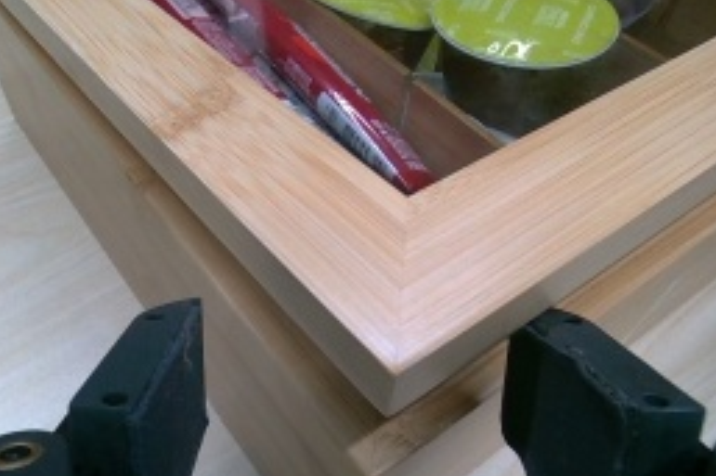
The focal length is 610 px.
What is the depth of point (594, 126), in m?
0.099
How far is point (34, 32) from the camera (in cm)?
14.6
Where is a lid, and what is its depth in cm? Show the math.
Location: (533, 26)
Edge pixels: (436, 26), (619, 26)
Size in pixels = 619 - 436 = 183 px
Actual size ≈ 5.1 cm
Distance = focal length * actual size / size in pixels = 610 * 5.1 / 183 = 17.0 cm
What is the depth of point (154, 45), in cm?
11.9
